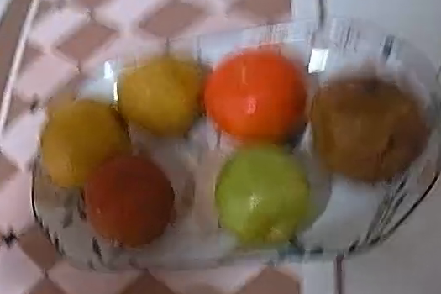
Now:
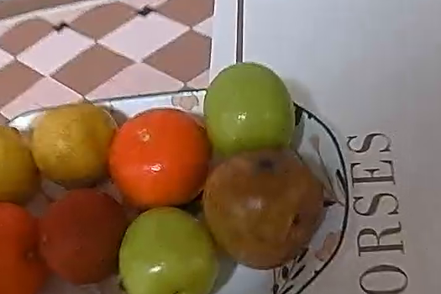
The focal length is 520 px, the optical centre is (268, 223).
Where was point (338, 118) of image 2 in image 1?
[427, 49]
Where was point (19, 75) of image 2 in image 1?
[96, 32]
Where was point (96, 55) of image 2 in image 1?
[174, 8]
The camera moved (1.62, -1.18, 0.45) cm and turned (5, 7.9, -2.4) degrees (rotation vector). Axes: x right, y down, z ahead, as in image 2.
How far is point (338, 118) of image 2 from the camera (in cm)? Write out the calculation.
Same point in image 1: (427, 49)
Lens distortion: too large to triangulate
Depth by eye ≈ 35.2 cm
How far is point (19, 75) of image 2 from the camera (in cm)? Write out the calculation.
Same point in image 1: (96, 32)
Lens distortion: too large to triangulate
Depth by eye ≈ 40.6 cm
